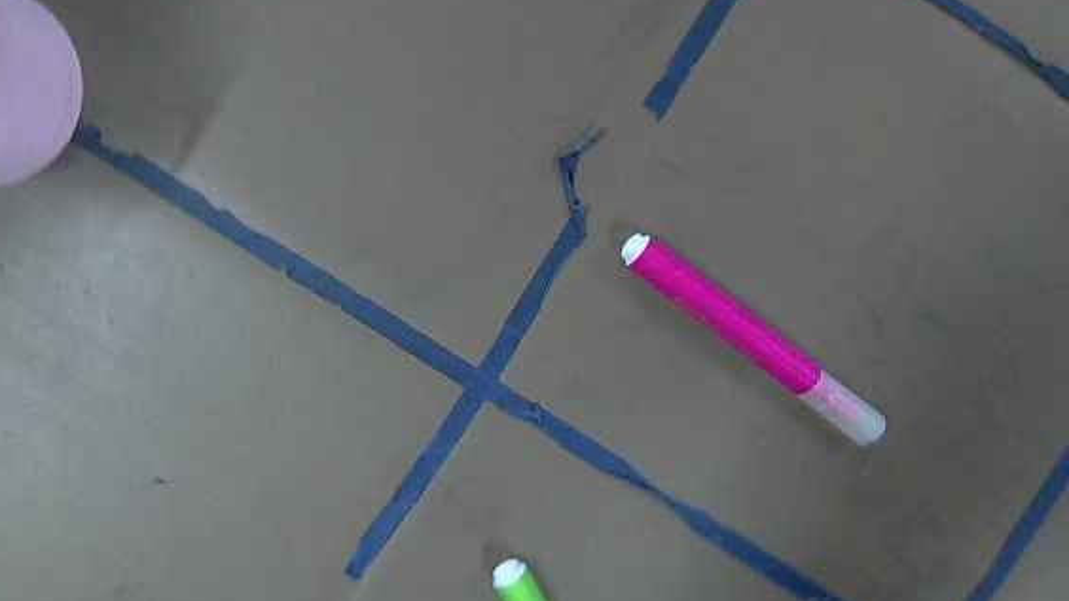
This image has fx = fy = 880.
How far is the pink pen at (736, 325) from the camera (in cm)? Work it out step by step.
Actual span ≈ 13.6 cm
Edge pixels: (628, 242), (879, 435)
Span in the image = √((879 - 628)² + (435 - 242)²) = 317 px
Depth = focal length · actual span / span in the image = 880 · 13.6 / 317 = 37.8 cm
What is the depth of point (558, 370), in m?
0.377
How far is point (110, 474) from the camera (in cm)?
37.7
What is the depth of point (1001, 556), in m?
0.387
